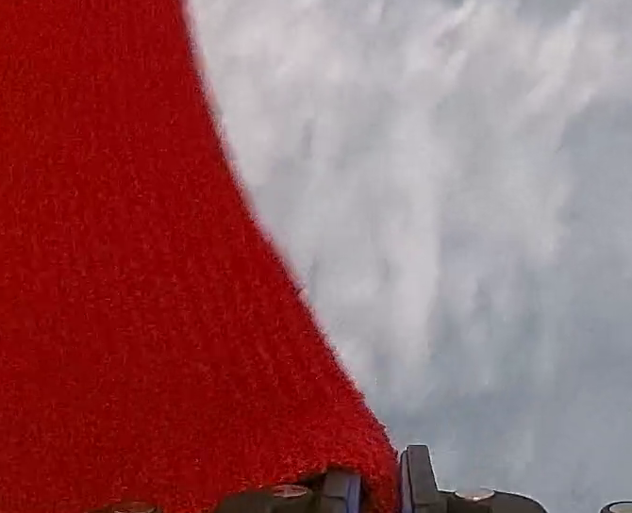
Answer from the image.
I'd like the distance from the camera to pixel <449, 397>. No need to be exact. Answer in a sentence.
Measured from the camera, pixel <449, 397> is 8 inches away.
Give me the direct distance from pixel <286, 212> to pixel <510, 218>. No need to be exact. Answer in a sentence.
Going straight from pixel <286, 212> to pixel <510, 218> covers 3 inches.
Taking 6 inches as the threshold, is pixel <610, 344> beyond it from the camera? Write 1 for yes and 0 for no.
1
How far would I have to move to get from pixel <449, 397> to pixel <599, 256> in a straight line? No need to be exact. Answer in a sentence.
Pixel <449, 397> and pixel <599, 256> sit about 3 inches from each other.
